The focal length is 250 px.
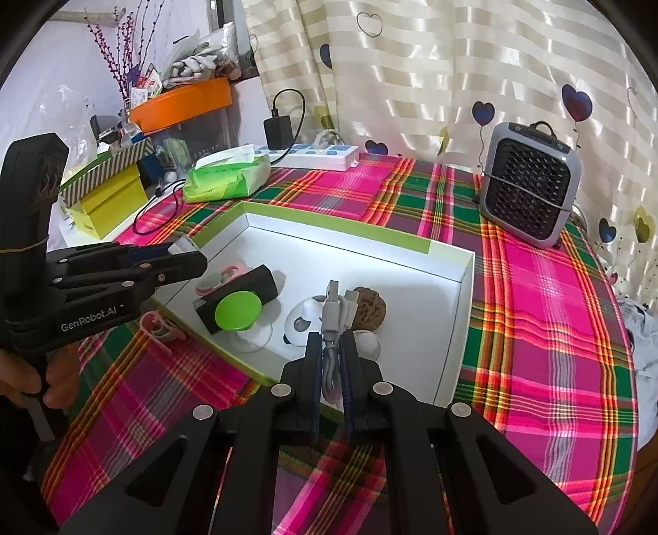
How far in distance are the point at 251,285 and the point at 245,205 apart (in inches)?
4.81

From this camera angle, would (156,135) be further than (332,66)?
Yes

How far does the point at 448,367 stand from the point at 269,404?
0.12 metres

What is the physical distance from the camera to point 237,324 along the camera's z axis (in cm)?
15.2

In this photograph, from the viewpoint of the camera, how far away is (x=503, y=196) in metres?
0.23

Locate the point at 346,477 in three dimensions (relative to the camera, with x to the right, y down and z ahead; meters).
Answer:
(0.010, 0.112, 0.108)

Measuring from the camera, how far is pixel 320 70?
370 millimetres

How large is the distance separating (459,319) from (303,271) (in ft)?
0.45

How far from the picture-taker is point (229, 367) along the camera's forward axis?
0.16 metres

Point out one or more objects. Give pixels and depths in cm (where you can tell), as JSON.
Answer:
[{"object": "folded grey USB cable", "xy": [333, 325]}, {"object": "white panda toy", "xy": [304, 321], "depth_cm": 16.4}, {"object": "box", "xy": [337, 230], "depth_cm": 23.0}, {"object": "black block", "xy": [255, 284], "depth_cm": 18.7}, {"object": "green disc", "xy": [237, 311], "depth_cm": 16.0}, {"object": "walnut", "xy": [370, 311], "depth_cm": 16.2}]

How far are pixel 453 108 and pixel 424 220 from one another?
0.23 meters

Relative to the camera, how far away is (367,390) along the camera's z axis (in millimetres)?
78

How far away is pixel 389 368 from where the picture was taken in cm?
15.5

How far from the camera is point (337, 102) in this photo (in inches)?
15.81

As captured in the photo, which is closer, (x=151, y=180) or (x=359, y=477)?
(x=359, y=477)

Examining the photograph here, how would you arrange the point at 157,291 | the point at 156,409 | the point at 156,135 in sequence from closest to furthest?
the point at 156,409 < the point at 157,291 < the point at 156,135

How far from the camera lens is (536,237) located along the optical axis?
217mm

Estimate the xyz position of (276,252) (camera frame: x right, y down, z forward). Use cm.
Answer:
(-5.1, -2.4, 24.9)
